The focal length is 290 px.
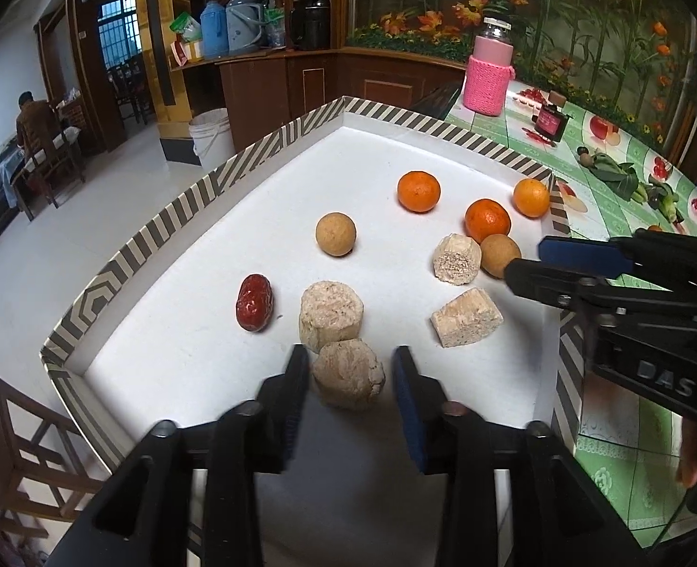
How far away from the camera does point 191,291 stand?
145 millimetres

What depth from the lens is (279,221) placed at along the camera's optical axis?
184 millimetres

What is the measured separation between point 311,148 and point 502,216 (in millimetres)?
174

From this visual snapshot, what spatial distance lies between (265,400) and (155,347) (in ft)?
0.274

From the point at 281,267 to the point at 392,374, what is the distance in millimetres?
83

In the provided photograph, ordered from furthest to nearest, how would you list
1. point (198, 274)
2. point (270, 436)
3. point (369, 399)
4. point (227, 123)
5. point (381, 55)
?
point (227, 123) > point (381, 55) > point (198, 274) > point (369, 399) > point (270, 436)

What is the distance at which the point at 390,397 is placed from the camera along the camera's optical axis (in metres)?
0.121

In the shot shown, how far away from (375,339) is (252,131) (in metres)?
1.575

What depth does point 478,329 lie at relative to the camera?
0.128 metres

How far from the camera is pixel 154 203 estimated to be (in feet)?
4.788

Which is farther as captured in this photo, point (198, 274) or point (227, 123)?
point (227, 123)

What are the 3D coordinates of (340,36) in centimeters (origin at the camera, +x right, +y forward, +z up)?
(-3.6, 98.6, 113.4)

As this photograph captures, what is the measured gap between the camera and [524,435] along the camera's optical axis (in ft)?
0.201

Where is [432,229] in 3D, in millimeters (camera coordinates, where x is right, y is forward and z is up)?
(57, 191, 37)

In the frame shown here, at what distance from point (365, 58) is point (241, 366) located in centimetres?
139.4

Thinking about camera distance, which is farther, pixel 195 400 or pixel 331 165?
pixel 331 165

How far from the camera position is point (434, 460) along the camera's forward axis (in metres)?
0.064

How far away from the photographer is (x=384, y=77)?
1083 millimetres

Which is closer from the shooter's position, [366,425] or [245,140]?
[366,425]

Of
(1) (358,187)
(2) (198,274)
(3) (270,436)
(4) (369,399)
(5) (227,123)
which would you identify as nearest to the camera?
(3) (270,436)

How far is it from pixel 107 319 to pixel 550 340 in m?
0.242

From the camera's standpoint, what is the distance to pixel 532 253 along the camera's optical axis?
0.613 ft

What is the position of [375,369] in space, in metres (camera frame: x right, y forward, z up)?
(0.010, 0.112, -0.034)
